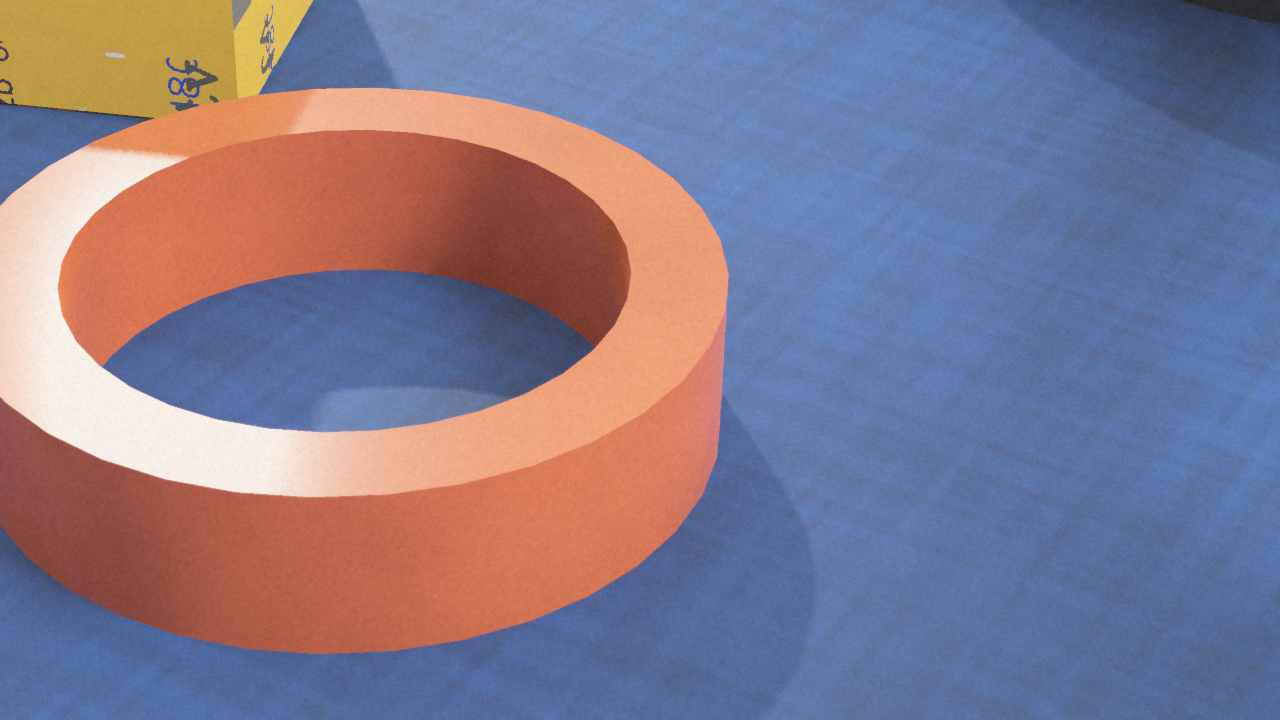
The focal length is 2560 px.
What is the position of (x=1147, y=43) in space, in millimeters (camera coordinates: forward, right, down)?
(458, 91, -57)

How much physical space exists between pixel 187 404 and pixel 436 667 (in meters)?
0.066

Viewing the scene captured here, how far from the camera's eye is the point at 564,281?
0.373 meters

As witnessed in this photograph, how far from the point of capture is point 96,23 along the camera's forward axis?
0.414 metres

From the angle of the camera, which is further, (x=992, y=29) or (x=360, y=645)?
(x=992, y=29)

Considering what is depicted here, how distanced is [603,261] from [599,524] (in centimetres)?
5.4

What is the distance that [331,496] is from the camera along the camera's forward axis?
30.0 centimetres

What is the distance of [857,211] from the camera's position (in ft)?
1.332

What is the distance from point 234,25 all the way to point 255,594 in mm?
133

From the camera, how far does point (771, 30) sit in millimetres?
458

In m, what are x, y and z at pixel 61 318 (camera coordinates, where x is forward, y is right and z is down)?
(0.330, -0.075, -0.005)

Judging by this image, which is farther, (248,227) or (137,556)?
(248,227)

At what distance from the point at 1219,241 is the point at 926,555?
0.320 feet

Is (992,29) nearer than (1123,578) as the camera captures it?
No

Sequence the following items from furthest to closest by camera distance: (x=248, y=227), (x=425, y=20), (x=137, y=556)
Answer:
(x=425, y=20) > (x=248, y=227) > (x=137, y=556)

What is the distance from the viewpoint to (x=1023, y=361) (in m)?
0.372

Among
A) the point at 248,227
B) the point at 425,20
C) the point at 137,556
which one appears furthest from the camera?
the point at 425,20

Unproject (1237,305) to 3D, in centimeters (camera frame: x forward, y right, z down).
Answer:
(38.6, 9.0, -0.8)

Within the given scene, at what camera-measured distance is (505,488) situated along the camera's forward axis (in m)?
0.306

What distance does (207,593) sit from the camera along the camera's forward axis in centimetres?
31.0

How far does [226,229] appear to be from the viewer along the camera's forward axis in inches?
14.79

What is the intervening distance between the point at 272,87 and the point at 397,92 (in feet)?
0.189
